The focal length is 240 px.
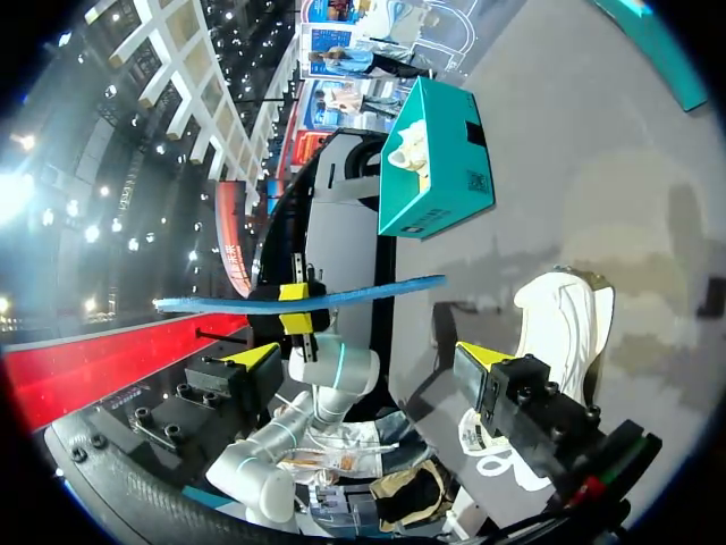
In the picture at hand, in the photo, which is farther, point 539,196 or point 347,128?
point 347,128

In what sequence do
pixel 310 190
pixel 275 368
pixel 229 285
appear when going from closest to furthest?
pixel 275 368 < pixel 310 190 < pixel 229 285

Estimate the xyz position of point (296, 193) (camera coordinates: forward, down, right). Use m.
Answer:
(2.604, -0.776, -0.818)

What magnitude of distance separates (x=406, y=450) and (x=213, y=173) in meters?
7.262

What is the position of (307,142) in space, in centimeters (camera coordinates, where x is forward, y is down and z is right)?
(625.5, -345.1, -174.6)

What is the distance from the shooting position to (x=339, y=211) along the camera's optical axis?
2.682m

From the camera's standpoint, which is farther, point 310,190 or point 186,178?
point 186,178

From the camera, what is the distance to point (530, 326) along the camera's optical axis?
205 mm

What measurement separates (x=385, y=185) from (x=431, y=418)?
0.718 metres

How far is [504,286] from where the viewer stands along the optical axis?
36.6 cm

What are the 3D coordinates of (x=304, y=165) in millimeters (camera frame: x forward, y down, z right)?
(2659, -1151, -761)

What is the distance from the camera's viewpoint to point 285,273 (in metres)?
2.564

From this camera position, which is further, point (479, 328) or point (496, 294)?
point (479, 328)

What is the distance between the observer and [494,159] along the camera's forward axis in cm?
39.3

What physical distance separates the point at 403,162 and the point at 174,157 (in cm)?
642.5

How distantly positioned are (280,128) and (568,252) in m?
7.792

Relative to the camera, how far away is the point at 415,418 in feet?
2.116

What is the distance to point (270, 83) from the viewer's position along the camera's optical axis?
5.718 metres

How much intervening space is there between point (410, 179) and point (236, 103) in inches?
309.19

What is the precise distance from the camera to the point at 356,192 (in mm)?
862

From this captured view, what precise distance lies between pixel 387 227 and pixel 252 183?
670.3cm

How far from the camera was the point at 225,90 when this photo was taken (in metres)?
4.824

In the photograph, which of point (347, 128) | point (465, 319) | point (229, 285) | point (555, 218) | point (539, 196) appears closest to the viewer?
point (555, 218)
